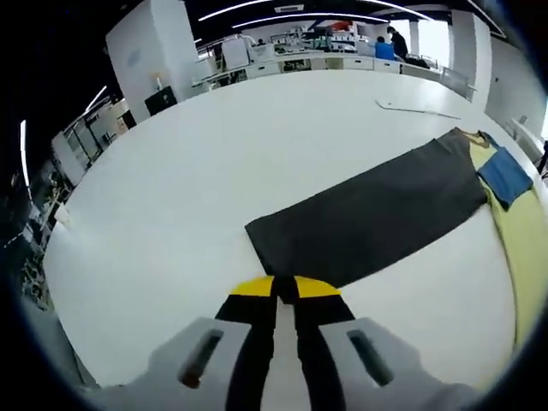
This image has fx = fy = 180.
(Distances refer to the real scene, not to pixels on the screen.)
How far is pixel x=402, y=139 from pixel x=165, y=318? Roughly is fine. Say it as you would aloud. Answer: three hundred ninety-seven millimetres
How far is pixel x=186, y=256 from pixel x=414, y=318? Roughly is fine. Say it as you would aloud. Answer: two hundred twenty-three millimetres
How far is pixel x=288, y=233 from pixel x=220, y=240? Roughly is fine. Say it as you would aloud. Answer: seventy-one millimetres
